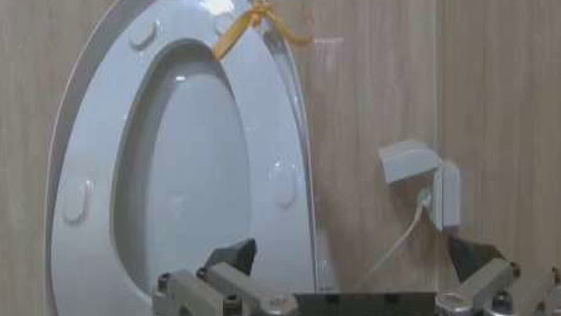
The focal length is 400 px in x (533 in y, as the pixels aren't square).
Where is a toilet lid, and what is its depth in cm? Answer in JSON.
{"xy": [178, 161], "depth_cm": 63.3}
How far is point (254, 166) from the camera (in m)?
0.57
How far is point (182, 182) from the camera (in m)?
0.63
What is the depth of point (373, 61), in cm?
93.3
